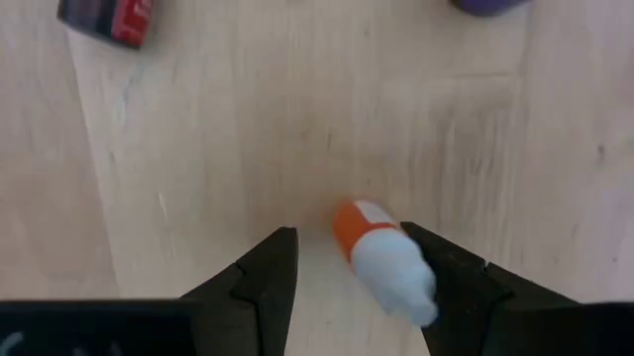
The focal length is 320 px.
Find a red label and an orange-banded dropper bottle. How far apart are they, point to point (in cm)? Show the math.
Red label: pixel (131, 21), depth ≈ 8.0 cm
Orange-banded dropper bottle: pixel (383, 255), depth ≈ 7.6 cm
Offset in the image plane ≈ 8.6 cm
Depth offset = 8.0 − 7.6 = 0.4 cm
Distance = √(offset in the image plane² + depth offset²) = √(8.6² + 0.4²) = 8.6 cm
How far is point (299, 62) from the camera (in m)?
0.09
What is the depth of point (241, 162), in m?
0.10
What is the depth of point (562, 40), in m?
0.09
